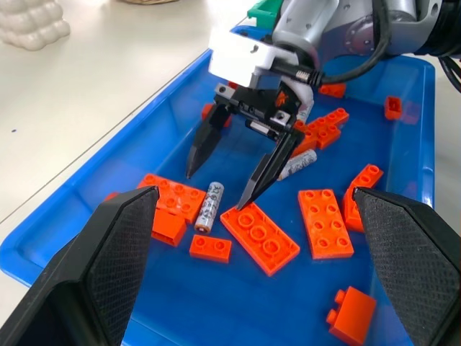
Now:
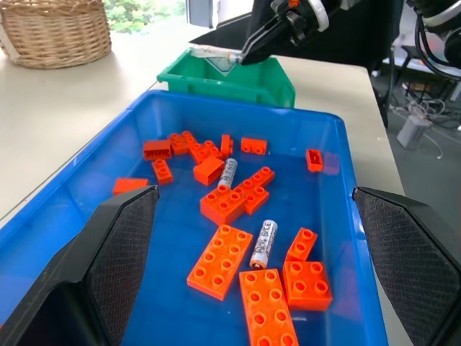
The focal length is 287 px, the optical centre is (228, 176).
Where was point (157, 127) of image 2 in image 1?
hidden
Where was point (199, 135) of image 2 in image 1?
hidden
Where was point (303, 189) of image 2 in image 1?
[376, 133]
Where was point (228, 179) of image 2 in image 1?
[304, 114]
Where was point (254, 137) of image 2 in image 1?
hidden
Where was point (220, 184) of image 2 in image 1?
[298, 119]
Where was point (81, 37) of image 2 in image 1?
out of view
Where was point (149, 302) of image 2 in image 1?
[228, 200]
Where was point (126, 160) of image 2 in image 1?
[214, 88]
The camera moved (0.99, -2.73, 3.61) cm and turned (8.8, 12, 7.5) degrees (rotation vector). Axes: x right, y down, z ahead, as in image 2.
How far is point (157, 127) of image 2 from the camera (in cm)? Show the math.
Same point in image 1: hidden, so can't triangulate
Depth by eye ≈ 35.1 cm
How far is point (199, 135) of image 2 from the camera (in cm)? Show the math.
Same point in image 1: hidden, so can't triangulate
Depth by eye ≈ 35.5 cm
